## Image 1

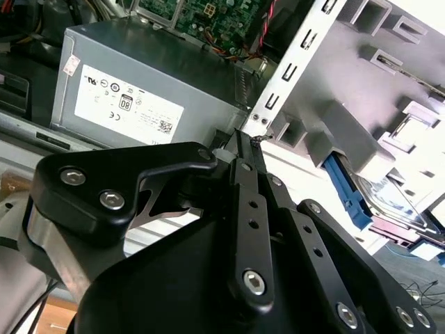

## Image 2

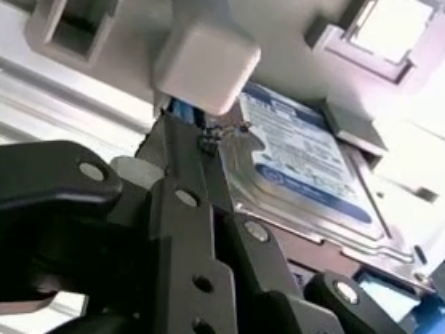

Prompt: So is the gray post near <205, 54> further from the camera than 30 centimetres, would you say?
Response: nope

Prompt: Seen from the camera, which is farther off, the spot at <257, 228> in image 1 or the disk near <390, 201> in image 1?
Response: the disk near <390, 201> in image 1

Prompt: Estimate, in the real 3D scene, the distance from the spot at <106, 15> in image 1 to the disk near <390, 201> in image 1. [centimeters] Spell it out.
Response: thirty-seven centimetres

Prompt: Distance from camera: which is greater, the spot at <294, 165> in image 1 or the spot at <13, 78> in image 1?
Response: the spot at <294, 165> in image 1

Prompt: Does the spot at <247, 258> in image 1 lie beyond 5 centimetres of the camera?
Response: yep

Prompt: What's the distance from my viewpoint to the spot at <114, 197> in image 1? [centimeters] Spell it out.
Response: seven centimetres

